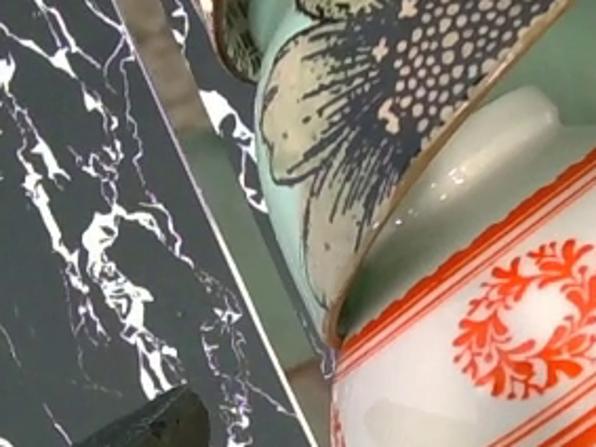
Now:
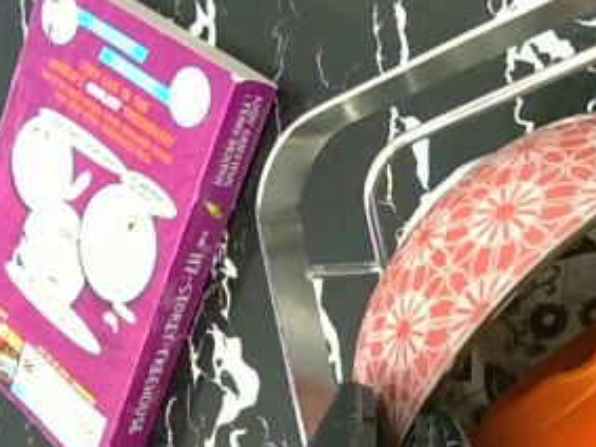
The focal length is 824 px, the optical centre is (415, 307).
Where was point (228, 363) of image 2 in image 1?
out of view
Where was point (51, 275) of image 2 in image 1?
out of view
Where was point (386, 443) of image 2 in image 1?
moved
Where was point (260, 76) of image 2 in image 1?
out of view
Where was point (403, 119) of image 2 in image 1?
out of view
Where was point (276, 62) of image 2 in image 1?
out of view
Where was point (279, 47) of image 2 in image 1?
out of view
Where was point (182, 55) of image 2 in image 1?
out of view
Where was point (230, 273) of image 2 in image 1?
out of view
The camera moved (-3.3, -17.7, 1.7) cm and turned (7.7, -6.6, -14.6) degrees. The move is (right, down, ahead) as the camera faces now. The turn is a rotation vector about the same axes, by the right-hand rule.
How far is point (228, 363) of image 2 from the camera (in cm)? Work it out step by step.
In image 1: out of view, so can't triangulate
Depth by eye ~ 35.5 cm
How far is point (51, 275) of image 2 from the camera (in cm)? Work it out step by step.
In image 1: out of view, so can't triangulate
Depth by eye ~ 37.9 cm
